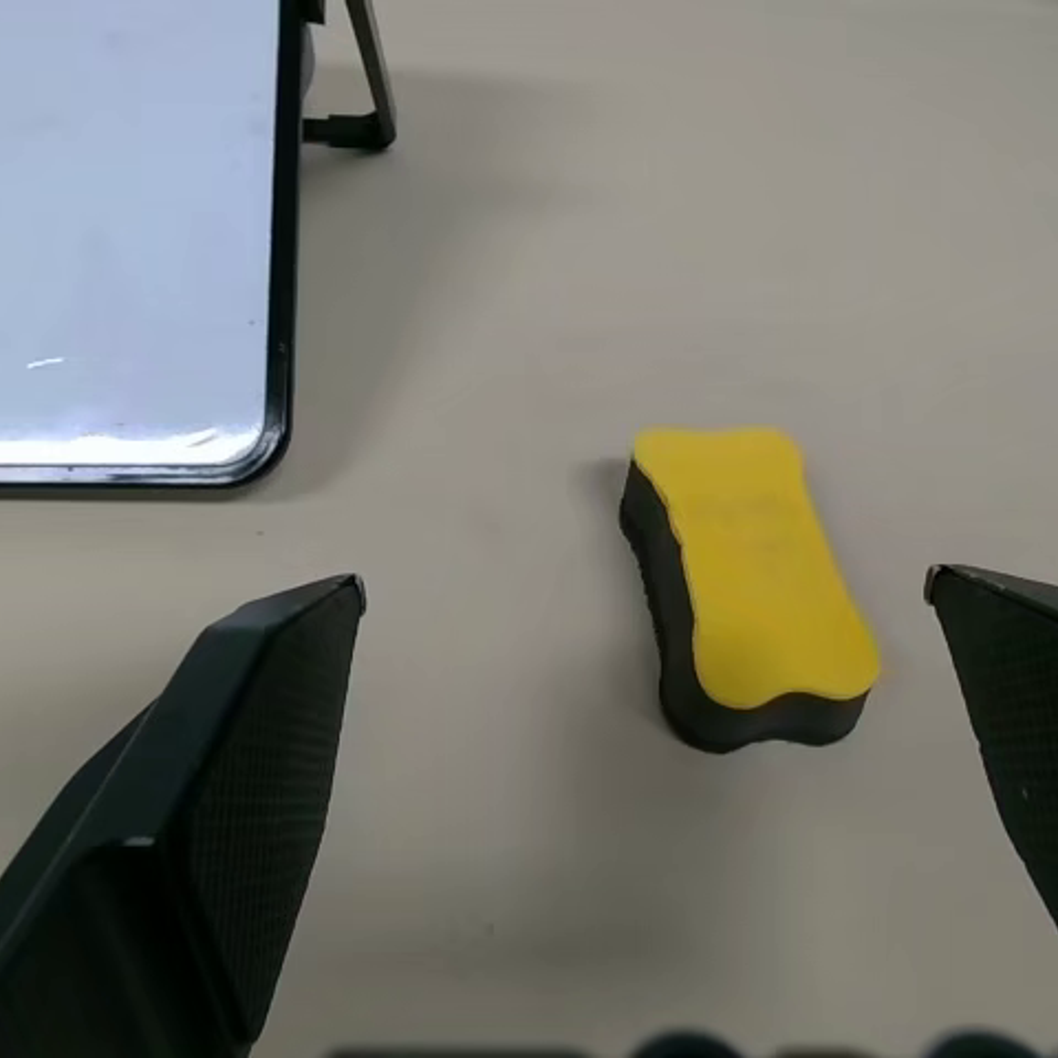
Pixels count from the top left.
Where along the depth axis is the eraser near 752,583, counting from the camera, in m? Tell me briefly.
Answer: The range from the camera to the eraser near 752,583 is 0.162 meters.
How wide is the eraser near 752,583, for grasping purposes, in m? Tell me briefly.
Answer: The eraser near 752,583 is roughly 0.037 meters across.
